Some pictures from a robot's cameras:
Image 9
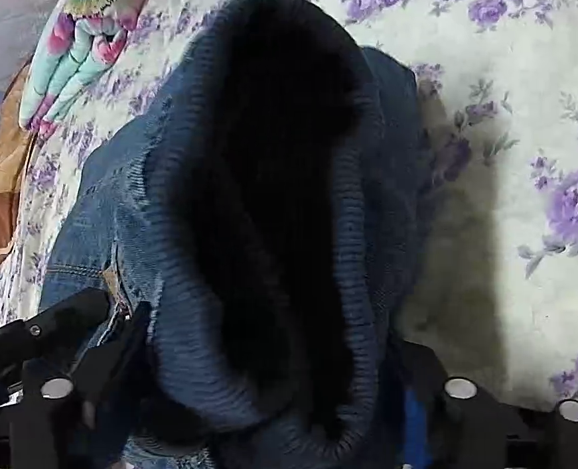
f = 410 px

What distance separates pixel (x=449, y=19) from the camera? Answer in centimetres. 14.5
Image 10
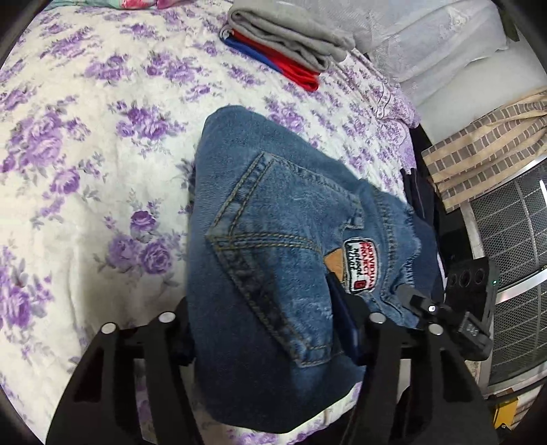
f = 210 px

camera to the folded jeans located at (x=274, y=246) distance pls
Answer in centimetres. 8.8
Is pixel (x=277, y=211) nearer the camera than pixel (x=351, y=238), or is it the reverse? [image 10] pixel (x=277, y=211)
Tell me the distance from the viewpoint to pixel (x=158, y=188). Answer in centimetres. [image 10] 12.2
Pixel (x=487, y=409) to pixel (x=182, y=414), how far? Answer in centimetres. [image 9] 6.8
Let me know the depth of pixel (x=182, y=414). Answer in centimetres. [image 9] 8.8
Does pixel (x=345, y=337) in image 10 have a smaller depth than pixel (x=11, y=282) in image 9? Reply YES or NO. YES
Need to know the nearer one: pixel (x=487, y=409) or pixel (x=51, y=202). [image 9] pixel (x=487, y=409)
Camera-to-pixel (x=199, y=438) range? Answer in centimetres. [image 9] 9.1
